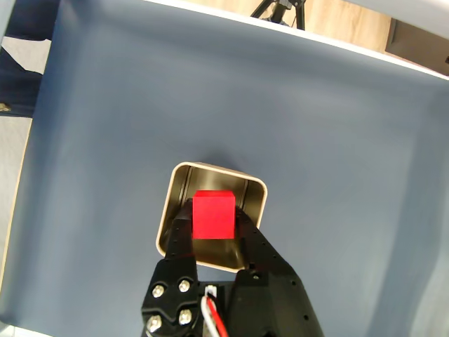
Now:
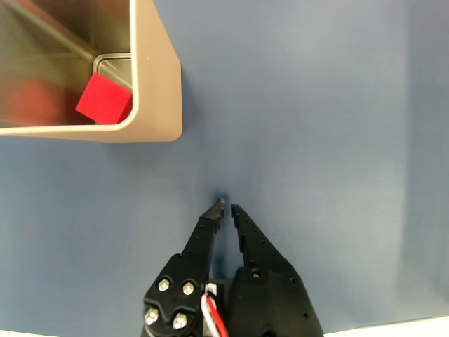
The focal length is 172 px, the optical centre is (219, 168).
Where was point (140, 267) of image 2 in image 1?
hidden
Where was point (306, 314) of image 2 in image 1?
on the gripper
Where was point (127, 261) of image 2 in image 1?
hidden
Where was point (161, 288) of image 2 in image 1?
on the gripper
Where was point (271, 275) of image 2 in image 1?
on the gripper
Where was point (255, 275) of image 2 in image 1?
on the gripper
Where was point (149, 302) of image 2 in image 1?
on the gripper
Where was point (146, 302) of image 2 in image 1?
on the gripper
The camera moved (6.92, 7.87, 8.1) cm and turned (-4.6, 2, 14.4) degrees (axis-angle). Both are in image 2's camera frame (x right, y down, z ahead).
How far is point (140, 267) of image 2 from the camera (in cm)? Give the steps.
In image 1: hidden, so can't triangulate
Depth by eye ≈ 16.1 cm
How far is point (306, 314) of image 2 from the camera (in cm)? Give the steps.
In image 1: it moves with the camera, so can't triangulate
Depth by eye ≈ 6.6 cm
